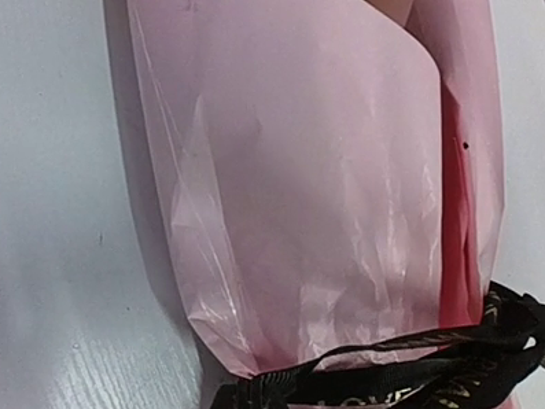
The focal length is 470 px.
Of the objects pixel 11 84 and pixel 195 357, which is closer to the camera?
pixel 11 84

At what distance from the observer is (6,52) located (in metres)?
0.147

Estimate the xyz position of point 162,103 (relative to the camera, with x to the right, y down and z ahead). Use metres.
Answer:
(-0.036, -0.033, 0.149)

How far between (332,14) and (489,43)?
0.090 m

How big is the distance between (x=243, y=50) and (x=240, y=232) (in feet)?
0.192

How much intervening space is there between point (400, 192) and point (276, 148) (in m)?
0.049

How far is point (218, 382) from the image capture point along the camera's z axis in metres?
0.183

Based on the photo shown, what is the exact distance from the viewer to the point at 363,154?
0.498 ft

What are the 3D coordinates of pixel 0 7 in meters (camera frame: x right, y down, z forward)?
(-0.104, -0.074, 0.147)

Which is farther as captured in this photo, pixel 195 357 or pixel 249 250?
pixel 195 357

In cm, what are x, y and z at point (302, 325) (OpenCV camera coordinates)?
(1.0, 4.1, 15.4)

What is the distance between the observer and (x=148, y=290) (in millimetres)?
171

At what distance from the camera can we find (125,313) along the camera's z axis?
0.164 m

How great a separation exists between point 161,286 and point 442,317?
0.364 feet

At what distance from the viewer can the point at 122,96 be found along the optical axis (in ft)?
0.573

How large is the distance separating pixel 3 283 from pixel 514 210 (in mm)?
368

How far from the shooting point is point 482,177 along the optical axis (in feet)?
0.584

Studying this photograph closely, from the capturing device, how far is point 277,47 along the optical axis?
142mm

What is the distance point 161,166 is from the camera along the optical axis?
15.1cm

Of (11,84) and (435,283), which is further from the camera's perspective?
(435,283)

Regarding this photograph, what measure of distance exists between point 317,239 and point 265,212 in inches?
0.75
